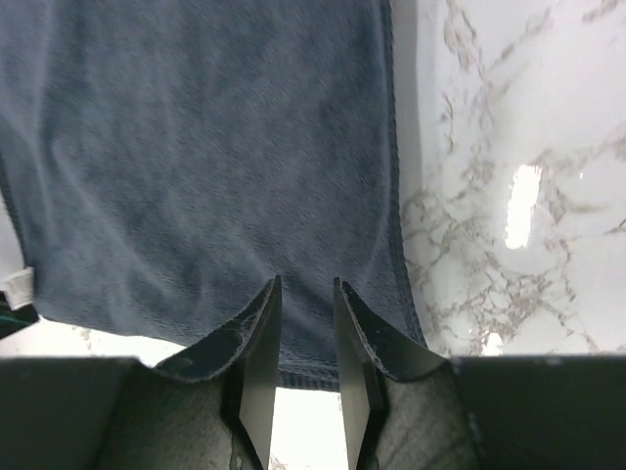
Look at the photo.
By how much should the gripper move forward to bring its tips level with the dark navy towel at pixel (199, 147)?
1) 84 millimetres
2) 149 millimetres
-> 1)
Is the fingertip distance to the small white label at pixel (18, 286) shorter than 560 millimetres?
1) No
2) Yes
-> 2)
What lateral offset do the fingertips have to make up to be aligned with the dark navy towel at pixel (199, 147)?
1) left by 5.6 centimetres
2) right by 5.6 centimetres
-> 1)
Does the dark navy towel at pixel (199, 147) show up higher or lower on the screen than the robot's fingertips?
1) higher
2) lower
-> 1)
